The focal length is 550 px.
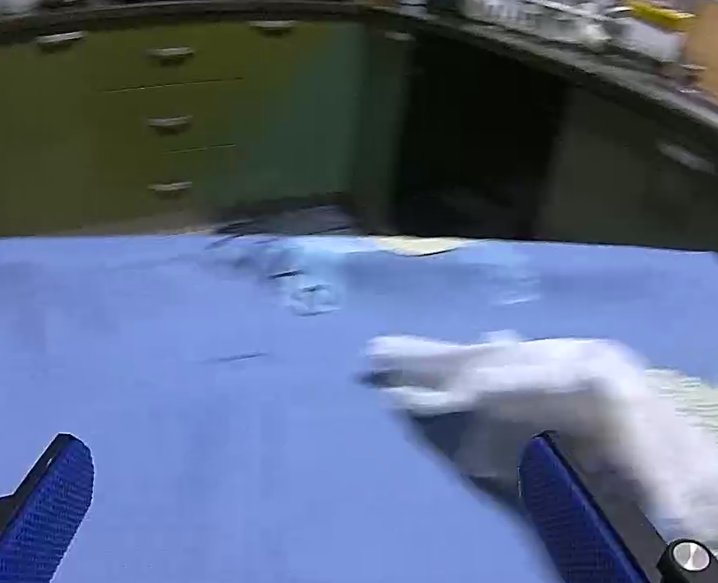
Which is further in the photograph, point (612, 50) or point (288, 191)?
point (288, 191)

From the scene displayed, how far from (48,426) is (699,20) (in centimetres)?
167.1

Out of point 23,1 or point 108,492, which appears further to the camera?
point 23,1

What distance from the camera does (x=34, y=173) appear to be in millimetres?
1387

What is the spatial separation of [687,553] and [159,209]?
1.77m

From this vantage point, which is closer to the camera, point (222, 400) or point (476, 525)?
point (476, 525)

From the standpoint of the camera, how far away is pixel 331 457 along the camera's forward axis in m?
0.24

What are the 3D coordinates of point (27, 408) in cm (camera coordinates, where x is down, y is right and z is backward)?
(5.9, -16.3, -23.1)

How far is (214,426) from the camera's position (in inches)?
9.66

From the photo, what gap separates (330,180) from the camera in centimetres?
193.6

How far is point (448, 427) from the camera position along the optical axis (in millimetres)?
264

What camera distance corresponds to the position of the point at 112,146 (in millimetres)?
1472

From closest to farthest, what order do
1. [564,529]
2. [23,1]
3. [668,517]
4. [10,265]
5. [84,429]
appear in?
[564,529], [668,517], [84,429], [10,265], [23,1]

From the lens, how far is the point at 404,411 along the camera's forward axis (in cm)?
27.0

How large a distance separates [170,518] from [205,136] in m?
1.58

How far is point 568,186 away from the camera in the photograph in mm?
1119

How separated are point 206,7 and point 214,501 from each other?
154.5cm

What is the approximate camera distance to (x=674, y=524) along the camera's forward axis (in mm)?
166

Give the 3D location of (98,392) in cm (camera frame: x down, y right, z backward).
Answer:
(5.1, -12.9, -24.8)

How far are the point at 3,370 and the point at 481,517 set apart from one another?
252mm

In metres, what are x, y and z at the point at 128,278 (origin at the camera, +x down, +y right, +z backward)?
(-0.008, -0.137, -0.306)

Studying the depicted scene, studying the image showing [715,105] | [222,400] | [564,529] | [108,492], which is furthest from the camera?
[715,105]

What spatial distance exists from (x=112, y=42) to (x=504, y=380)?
1.50 meters
